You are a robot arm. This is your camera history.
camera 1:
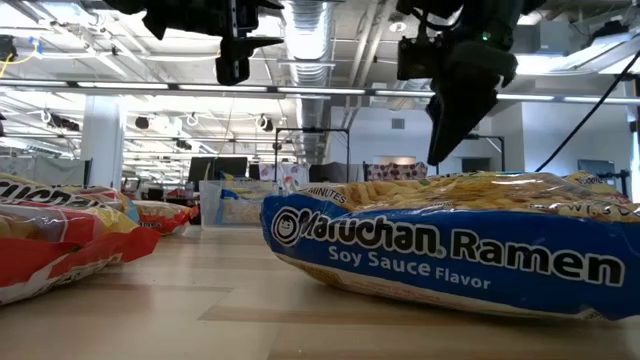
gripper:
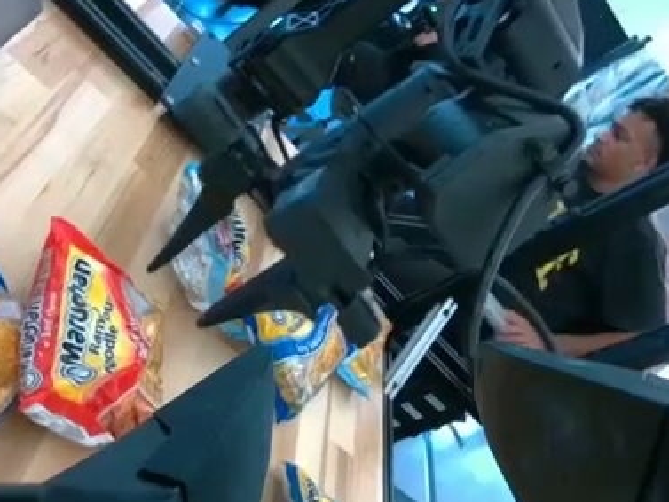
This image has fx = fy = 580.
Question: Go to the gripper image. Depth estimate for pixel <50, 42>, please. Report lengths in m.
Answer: Approximately 0.518 m

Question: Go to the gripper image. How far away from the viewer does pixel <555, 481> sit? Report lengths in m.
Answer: Approximately 0.075 m

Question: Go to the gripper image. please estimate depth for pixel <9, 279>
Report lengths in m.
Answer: Approximately 0.375 m

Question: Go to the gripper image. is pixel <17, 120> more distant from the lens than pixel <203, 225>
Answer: Yes

